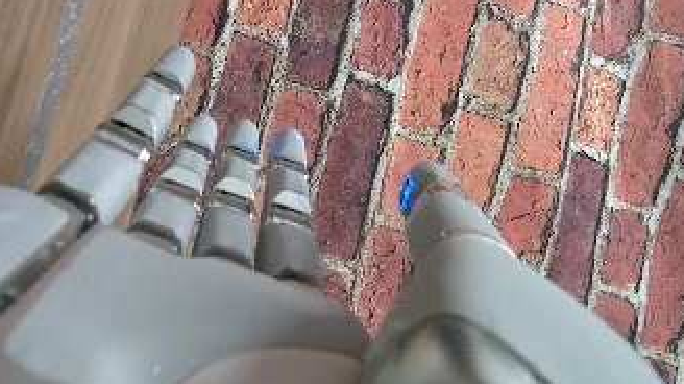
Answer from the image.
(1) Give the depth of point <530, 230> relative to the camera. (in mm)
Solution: approx. 573 millimeters
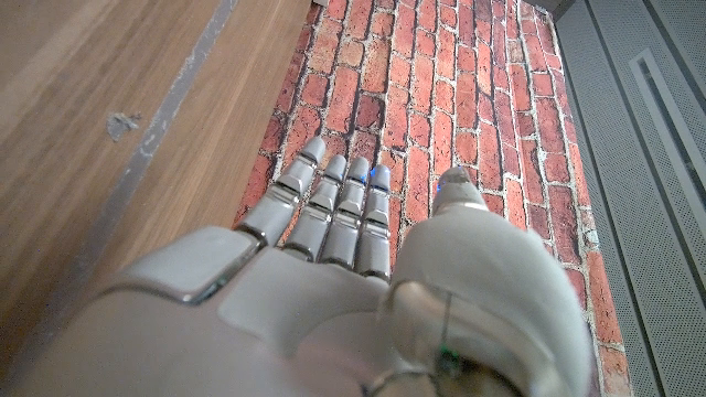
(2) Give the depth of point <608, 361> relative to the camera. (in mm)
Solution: approx. 526 millimeters
